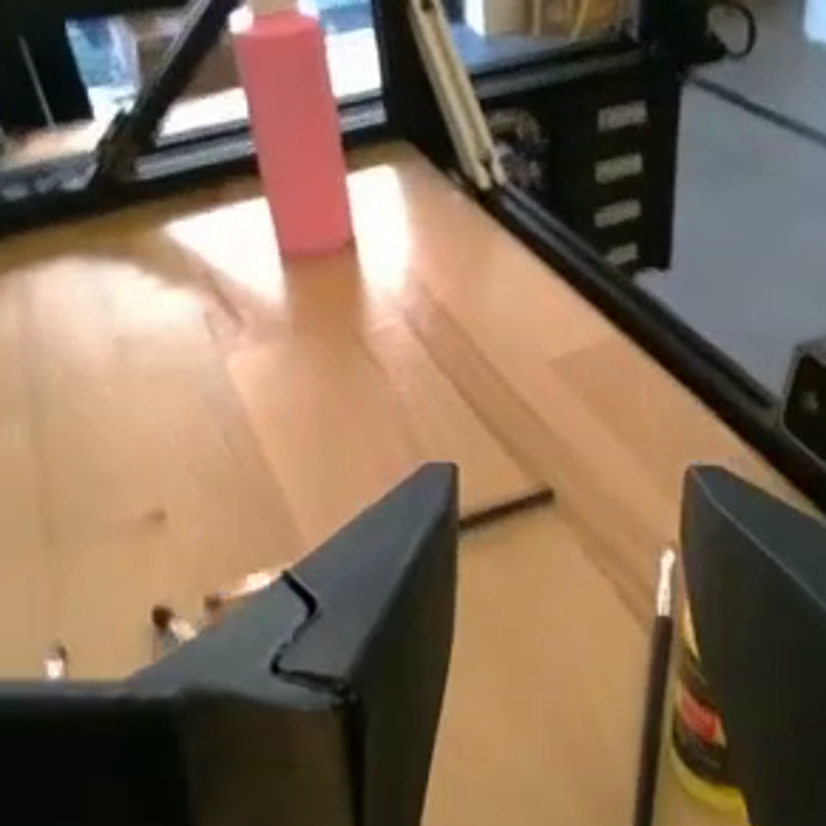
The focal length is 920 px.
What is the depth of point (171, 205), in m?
0.625
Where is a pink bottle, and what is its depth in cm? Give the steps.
Pixel: (282, 55)
Endpoints: (250, 110), (334, 95)
Size in pixels = √((334 − 250)² + (110 − 95)²) = 85 px
Real size ≈ 4.7 cm
Distance = focal length × real size ÷ size in pixels = 920 × 4.7 ÷ 85 = 50.9 cm
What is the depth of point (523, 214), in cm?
58.0
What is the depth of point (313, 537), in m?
0.367
